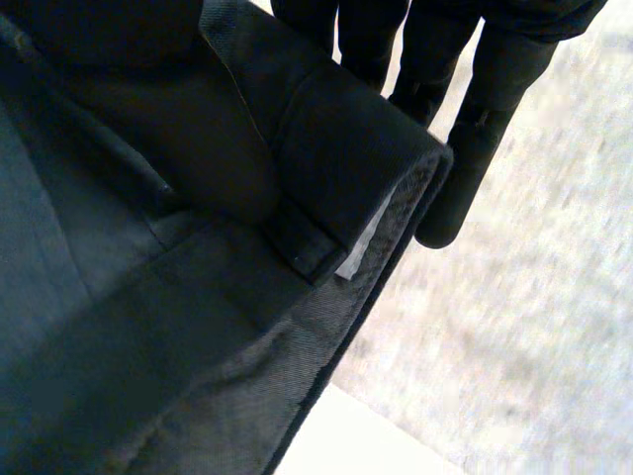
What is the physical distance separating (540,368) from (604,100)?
0.340 metres

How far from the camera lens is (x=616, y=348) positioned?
465 millimetres

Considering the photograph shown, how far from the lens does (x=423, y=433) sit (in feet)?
1.736

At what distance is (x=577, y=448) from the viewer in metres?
0.477

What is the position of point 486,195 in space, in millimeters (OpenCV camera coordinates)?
(227, -51, 509)

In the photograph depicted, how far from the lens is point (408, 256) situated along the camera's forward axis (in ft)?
1.754

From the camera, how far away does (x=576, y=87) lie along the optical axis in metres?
0.477

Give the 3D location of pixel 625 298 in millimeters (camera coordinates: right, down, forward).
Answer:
(375, 77, 463)

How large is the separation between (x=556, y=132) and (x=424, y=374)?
1.170ft

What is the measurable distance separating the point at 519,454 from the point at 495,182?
0.352m

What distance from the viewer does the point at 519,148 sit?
496 millimetres

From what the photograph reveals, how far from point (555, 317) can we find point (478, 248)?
4.88 inches

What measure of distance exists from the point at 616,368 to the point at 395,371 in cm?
26.5

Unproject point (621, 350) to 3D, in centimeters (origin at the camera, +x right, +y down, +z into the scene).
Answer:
(37.1, 14.0, 46.4)

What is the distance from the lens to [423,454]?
0.509 meters

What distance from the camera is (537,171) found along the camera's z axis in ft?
1.608

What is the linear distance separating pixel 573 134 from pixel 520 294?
210mm

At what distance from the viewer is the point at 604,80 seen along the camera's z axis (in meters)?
0.468
